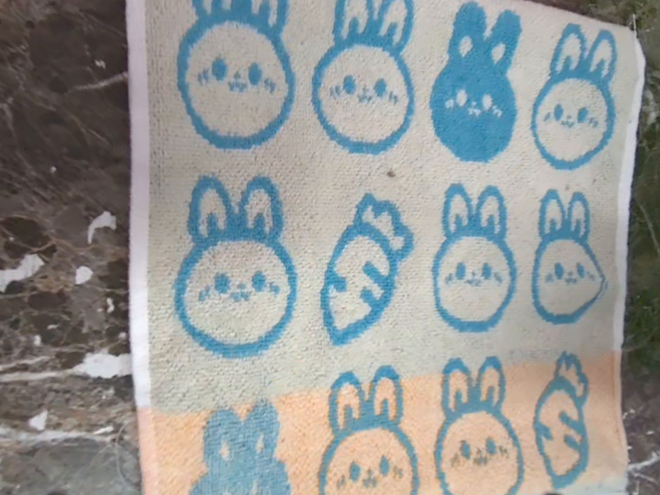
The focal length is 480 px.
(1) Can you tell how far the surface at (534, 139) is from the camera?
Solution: 25.4 centimeters.
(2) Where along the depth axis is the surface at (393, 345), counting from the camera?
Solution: 22.7 centimeters.
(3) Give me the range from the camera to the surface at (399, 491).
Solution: 22.6 centimeters.
